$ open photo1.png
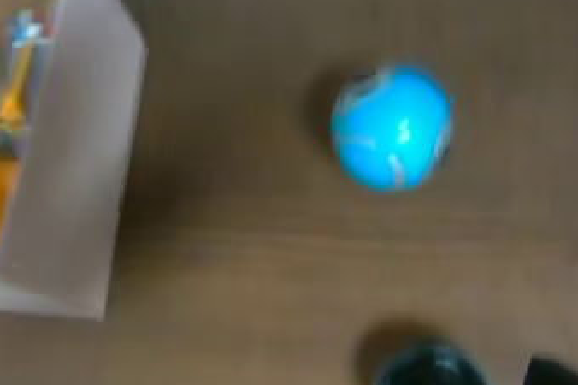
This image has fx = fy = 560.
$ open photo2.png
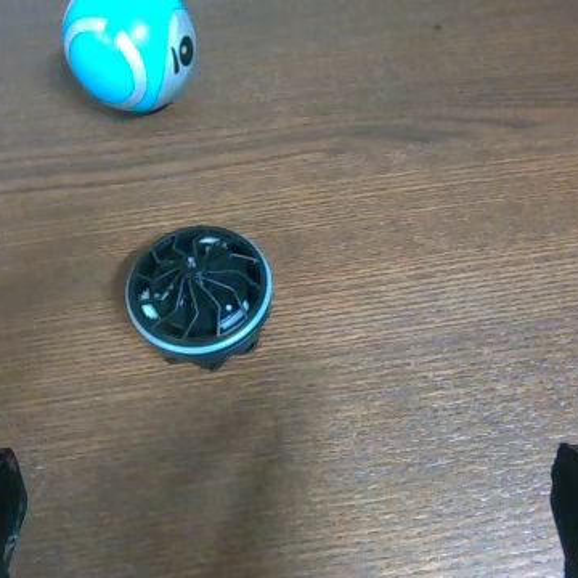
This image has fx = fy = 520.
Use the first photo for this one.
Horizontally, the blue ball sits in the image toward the right.
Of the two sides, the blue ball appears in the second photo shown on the left.
